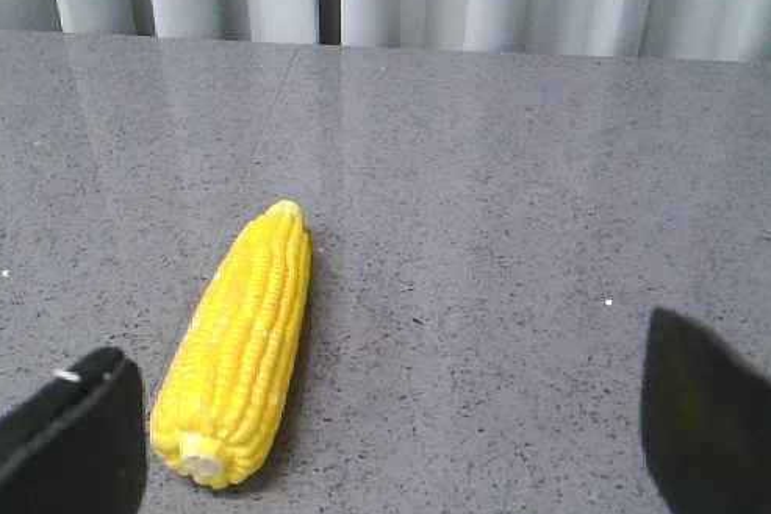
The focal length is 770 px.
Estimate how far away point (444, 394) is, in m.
0.367
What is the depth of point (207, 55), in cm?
68.6
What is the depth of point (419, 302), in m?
0.421
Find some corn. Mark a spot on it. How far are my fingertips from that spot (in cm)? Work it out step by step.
Where the fingertips would meet: at (402, 397), depth ≈ 11.7 cm
Corn: at (219, 406), depth ≈ 30.3 cm
Ahead = object depth - fingertip depth = 30.3 - 11.7 = 18.6 cm
Right of the fingertips ≈ -6.7 cm
Down from the fingertips ≈ 5.4 cm
Distance = sqrt(ahead^2 + right^2 + down^2) = sqrt(18.6^2 + (-6.7)^2 + 5.4^2) = 20.5 cm
